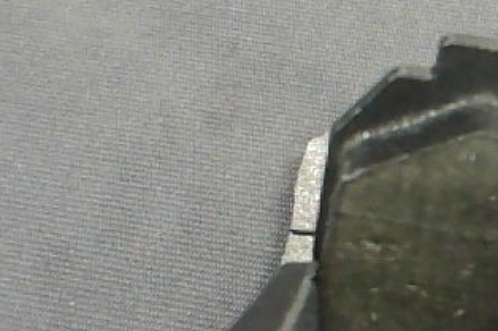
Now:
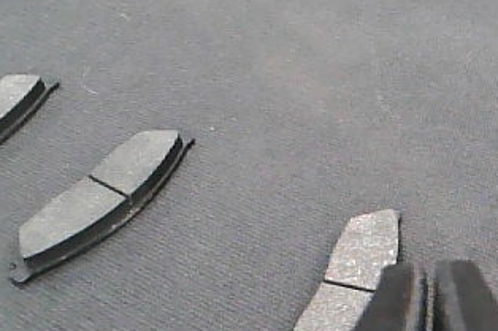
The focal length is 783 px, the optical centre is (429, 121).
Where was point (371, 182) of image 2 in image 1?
[74, 61]
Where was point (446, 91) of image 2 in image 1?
out of view
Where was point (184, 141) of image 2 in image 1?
out of view
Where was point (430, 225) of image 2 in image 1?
[156, 97]
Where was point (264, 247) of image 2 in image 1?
out of view
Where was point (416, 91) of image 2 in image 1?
out of view
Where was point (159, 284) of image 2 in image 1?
out of view
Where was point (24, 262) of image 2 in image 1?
out of view
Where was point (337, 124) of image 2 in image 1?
out of view
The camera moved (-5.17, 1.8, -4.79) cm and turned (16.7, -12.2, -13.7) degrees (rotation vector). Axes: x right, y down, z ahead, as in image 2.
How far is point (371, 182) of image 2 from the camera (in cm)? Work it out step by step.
Match in image 1: (74, 61)
Lens distortion: small
Without the rotation = (74, 61) rotated by (-16.7, 12.2, 13.7) degrees = (254, 228)
Shift in x = 254 - 371 = -117 px
Pixels from centre = 254 - 429 = -175 px
Depth = (focal length * move right - pixels from centre * move ahead) / shift = (783 * (-5.17) - (-175) * (-4.79)) / (-117) = (-4048.11 - 838.25) / (-117) = -4886.36 / (-117) = 41.8 cm
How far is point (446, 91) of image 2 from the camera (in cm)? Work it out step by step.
Match in image 1: out of view, so can't triangulate
Depth by eye ~ 47.4 cm
